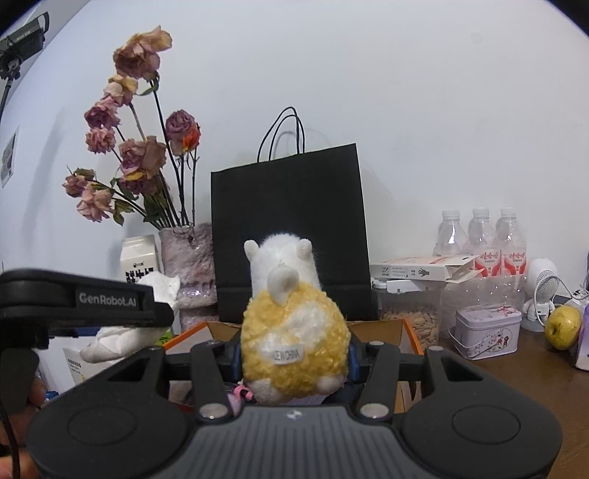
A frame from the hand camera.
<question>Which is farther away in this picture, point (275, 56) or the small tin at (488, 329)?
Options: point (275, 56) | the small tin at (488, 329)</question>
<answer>point (275, 56)</answer>
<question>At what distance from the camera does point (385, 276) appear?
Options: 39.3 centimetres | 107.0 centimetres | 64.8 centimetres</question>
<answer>39.3 centimetres</answer>
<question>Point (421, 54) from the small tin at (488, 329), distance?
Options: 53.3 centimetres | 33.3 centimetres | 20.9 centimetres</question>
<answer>53.3 centimetres</answer>
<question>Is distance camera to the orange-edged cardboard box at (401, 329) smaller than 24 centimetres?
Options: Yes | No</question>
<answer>No</answer>
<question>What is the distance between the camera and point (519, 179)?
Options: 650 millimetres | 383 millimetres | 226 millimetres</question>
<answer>383 millimetres</answer>
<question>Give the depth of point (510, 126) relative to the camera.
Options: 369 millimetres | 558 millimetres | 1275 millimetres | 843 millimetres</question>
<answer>369 millimetres</answer>
